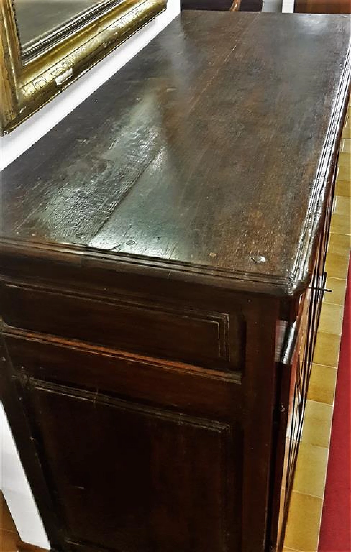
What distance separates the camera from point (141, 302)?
0.72m

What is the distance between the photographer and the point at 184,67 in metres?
1.23

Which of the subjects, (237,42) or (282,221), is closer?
(282,221)

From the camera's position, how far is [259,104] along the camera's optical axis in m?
1.03

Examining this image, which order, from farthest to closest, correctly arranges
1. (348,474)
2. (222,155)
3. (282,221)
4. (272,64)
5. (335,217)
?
(335,217)
(348,474)
(272,64)
(222,155)
(282,221)

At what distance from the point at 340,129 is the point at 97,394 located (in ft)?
2.07

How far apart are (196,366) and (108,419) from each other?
22 centimetres

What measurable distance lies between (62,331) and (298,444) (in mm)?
865

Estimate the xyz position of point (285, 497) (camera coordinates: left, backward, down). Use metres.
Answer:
(-0.23, -1.13, 0.46)

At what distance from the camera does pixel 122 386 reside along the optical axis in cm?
85

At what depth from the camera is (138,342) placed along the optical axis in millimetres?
773

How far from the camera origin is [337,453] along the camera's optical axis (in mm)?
1482

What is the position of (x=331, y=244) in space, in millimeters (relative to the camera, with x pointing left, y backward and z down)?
(-622, -2186, -127)

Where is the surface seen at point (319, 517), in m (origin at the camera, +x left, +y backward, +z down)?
(-0.35, -1.33, 0.58)

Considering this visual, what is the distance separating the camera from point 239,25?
4.88 ft

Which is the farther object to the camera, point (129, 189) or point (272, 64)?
point (272, 64)

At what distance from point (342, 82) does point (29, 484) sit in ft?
3.33

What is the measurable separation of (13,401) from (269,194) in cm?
55

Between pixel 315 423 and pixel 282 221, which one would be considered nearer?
pixel 282 221

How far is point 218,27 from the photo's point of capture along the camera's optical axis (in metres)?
1.47

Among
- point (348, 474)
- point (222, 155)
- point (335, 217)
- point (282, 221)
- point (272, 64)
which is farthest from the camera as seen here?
point (335, 217)

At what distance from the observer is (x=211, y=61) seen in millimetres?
1250

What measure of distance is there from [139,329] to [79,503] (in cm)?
50
